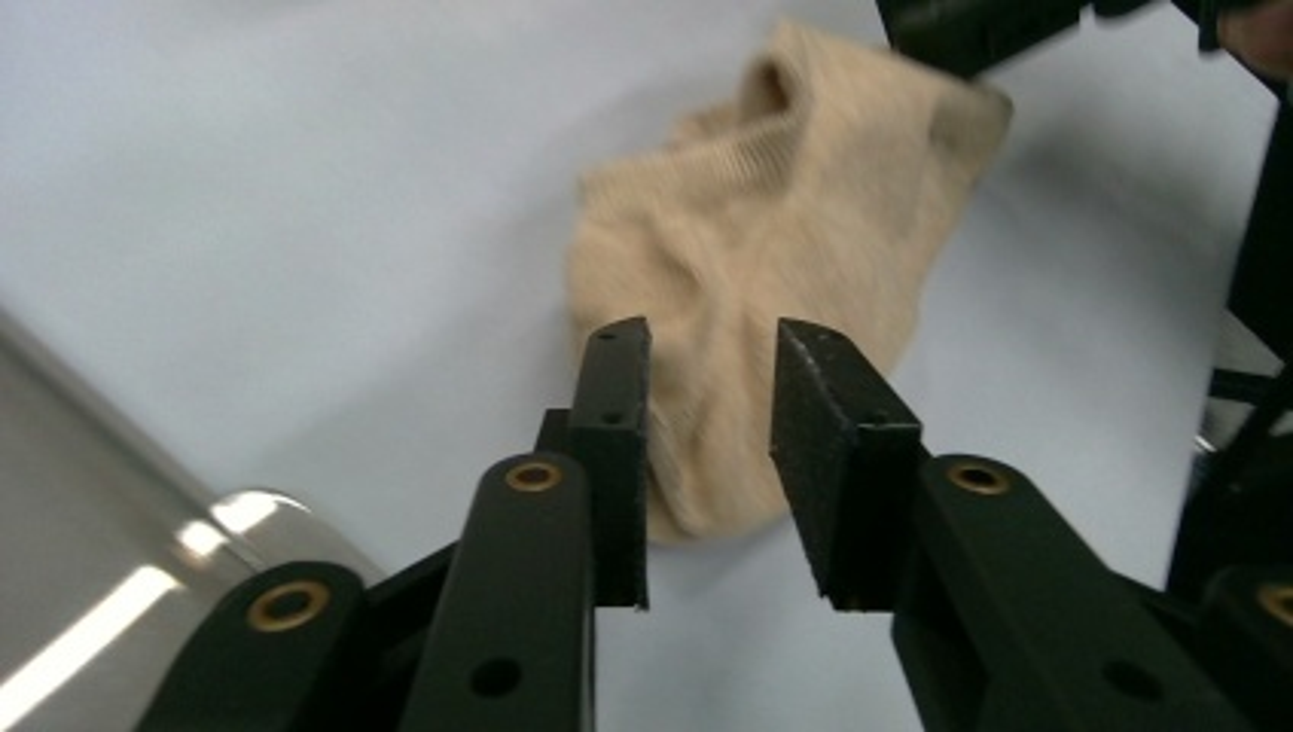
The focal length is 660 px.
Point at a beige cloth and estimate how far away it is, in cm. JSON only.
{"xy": [782, 221], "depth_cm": 14.6}
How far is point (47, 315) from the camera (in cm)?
11.1
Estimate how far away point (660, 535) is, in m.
0.126
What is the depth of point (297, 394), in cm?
11.9
